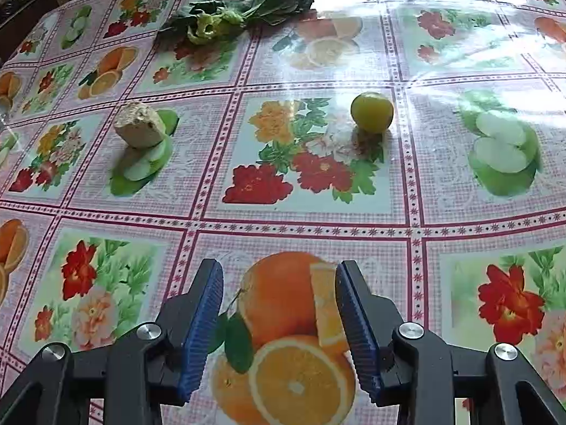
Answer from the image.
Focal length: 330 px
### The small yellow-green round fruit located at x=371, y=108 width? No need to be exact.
about 3 cm

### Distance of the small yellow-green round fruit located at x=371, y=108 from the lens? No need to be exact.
about 19 cm

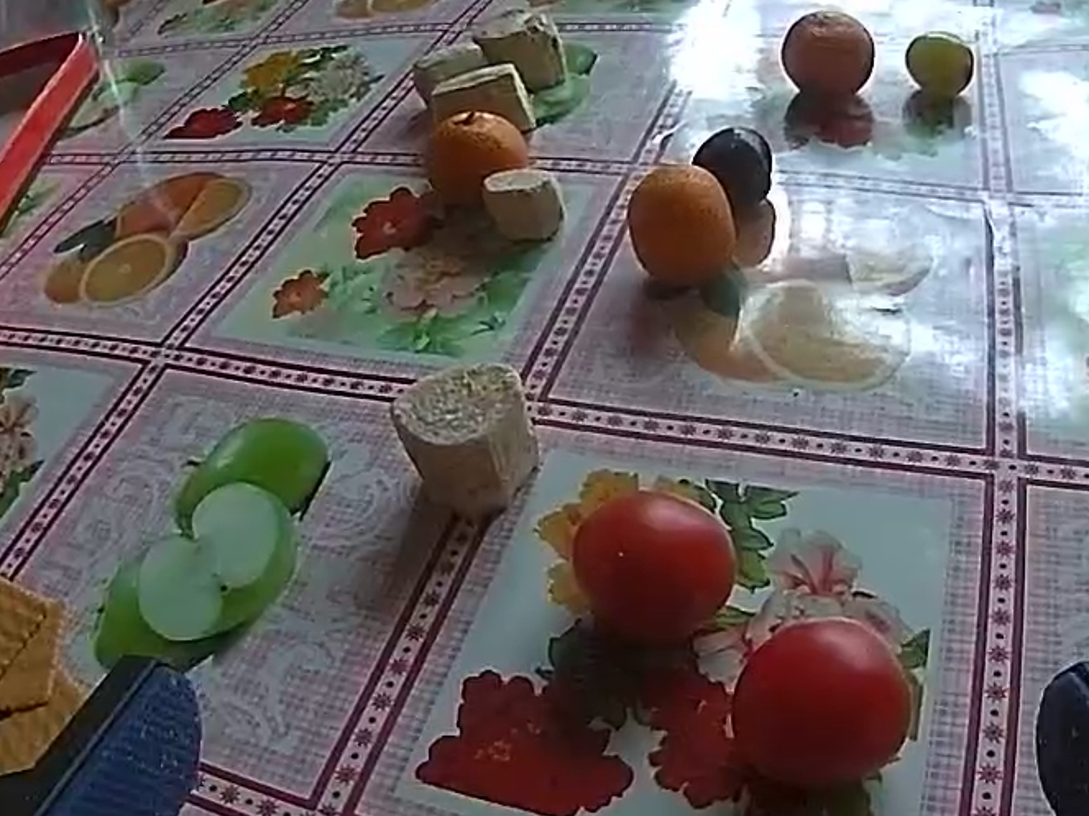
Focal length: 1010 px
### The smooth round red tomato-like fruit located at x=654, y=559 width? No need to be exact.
about 3 cm

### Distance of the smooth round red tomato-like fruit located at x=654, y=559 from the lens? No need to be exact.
about 20 cm

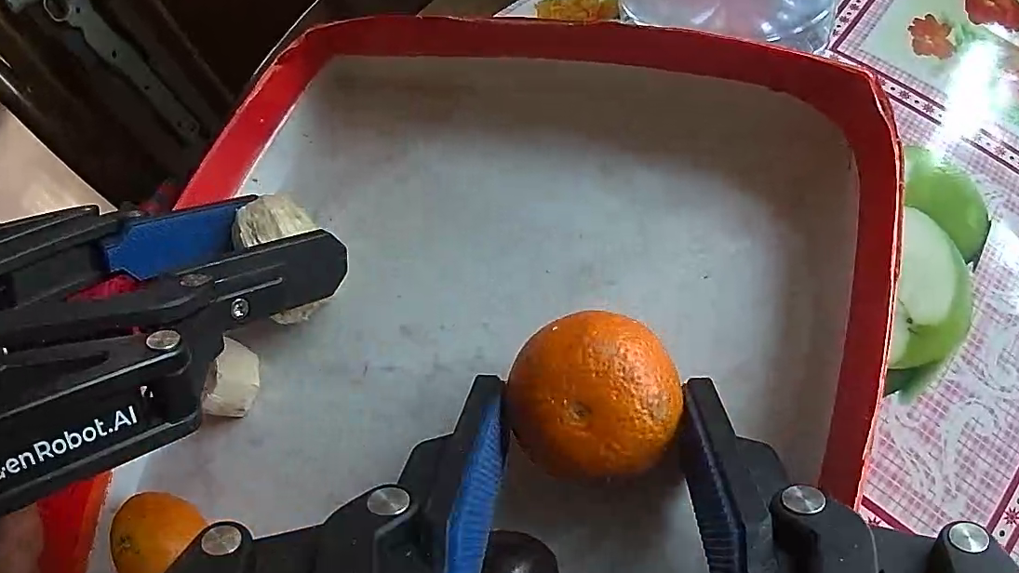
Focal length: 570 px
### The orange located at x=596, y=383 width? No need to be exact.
about 3 cm

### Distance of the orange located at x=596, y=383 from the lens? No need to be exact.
about 10 cm

